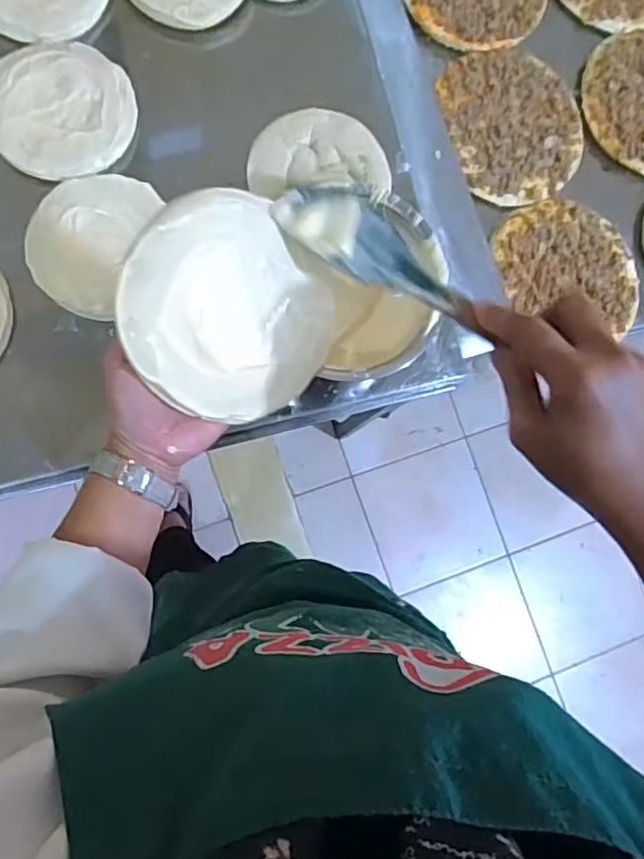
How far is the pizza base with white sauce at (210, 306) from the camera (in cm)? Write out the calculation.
Edge pixels: (226, 187), (227, 427)
Physical size ≈ 16.1 cm
Apparent size = √((227 - 226)² + (427 - 187)²) = 240 px
Focal length ≈ 610 px
Depth = focal length · physical size / apparent size = 610 · 16.1 / 240 = 40.9 cm
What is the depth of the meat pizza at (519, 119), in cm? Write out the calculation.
Edge pixels: (491, 51), (540, 202)
Physical size ≈ 20.5 cm
Apparent size = √((540 - 491)² + (202 - 51)²) = 159 px
Depth = focal length · physical size / apparent size = 610 · 20.5 / 159 = 78.6 cm
